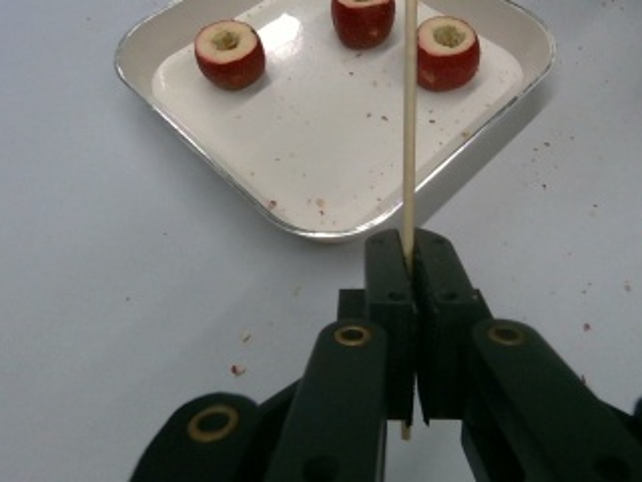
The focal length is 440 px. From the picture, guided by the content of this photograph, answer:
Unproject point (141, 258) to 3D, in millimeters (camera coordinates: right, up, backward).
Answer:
(-65, -6, -165)

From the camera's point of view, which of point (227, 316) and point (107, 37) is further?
point (107, 37)

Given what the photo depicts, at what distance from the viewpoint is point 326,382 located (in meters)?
0.060

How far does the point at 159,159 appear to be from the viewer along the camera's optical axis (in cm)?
18.7

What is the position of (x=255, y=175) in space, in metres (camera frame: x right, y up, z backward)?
(-0.025, 0.026, -0.175)

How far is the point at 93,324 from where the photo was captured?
0.154m

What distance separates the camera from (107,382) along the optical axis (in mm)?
144

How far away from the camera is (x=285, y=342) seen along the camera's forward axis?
5.71 inches

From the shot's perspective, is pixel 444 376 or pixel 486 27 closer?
pixel 444 376

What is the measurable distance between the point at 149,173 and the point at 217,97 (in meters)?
0.046

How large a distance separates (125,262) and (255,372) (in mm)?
65

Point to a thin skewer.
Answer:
[408,121]

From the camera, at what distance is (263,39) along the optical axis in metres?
0.213

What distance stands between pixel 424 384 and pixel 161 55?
197mm

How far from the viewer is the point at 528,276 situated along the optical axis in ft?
0.484

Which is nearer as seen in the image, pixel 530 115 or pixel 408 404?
pixel 408 404

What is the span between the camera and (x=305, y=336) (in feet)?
0.477

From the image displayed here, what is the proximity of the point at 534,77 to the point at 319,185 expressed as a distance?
101mm
